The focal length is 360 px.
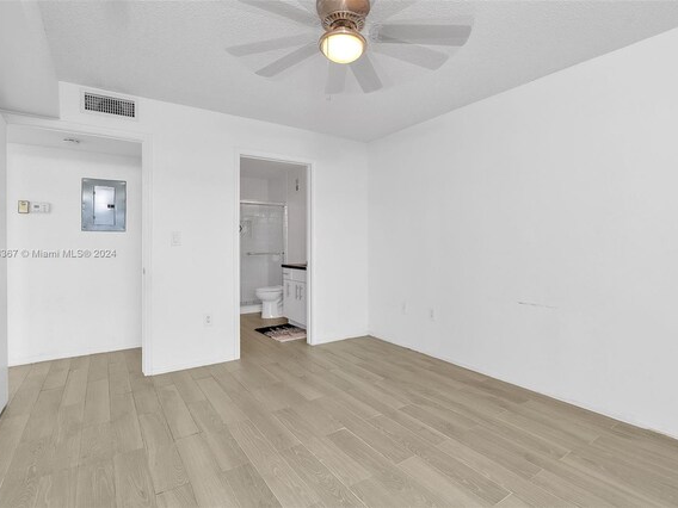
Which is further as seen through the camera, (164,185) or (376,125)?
(376,125)

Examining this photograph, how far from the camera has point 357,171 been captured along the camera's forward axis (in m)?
4.35

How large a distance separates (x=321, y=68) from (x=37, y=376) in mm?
3417

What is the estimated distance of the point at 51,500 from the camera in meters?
1.59

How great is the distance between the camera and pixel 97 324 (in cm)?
374

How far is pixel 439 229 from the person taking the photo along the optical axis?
11.4ft

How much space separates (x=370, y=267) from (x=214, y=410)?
247cm

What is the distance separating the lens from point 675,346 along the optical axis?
206 cm

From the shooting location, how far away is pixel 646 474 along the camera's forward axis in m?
1.74

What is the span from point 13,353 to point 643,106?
5.37 metres

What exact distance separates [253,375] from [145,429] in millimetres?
999

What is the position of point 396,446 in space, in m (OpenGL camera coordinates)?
(0.32, -1.07, -1.99)

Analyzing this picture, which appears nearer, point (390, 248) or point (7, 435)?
point (7, 435)

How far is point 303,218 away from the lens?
5.77 meters

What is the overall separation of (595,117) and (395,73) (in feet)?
4.52

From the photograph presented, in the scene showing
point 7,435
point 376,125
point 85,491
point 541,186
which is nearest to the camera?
point 85,491

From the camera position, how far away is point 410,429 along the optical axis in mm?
2173

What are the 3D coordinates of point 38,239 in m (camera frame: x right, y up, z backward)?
(-2.86, 0.14, -3.47)

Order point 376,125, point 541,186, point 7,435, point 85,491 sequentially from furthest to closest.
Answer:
point 376,125 → point 541,186 → point 7,435 → point 85,491

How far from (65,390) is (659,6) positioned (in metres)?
4.54

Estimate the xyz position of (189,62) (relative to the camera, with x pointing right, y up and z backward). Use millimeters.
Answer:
(-1020, 1308, -2463)

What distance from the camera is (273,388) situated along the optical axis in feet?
9.24

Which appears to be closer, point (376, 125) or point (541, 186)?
point (541, 186)
